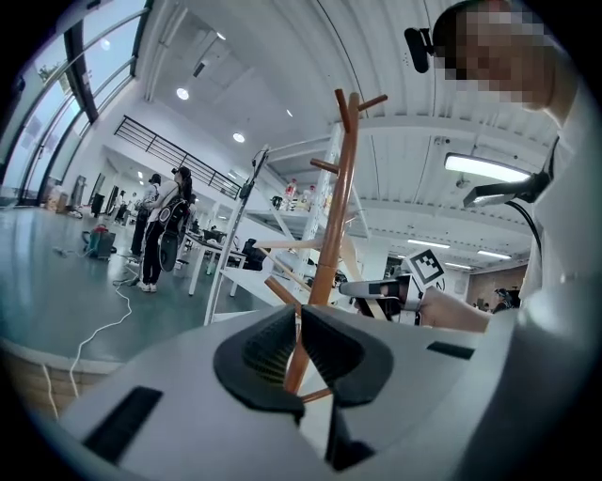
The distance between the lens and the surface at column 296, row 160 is 88.9 cm.
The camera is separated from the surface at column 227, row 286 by 256.3 cm.
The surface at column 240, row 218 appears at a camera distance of 91.7 cm.
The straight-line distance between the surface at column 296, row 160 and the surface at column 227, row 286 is 264.7 cm.
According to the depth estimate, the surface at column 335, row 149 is 66.9 cm from the camera.
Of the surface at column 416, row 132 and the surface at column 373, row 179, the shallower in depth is the surface at column 416, row 132.
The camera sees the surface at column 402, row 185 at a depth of 222.8 cm.
